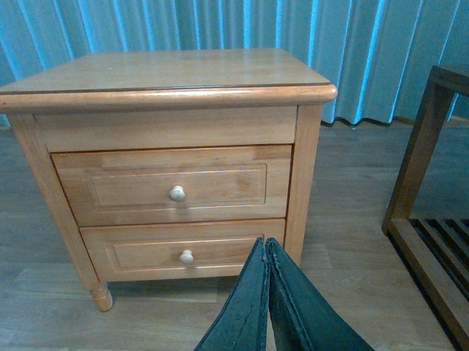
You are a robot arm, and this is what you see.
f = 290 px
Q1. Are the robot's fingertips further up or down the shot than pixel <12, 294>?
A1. The robot's fingertips are further up in the shot.

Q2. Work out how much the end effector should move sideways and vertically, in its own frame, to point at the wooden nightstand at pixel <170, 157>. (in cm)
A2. Move the gripper 11.0 cm left and 12.8 cm down.

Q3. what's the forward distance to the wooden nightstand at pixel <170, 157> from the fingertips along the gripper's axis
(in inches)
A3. I'd say 13.1 in.

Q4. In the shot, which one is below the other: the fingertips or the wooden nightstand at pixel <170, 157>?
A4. In the shot, the fingertips are below the wooden nightstand at pixel <170, 157>.

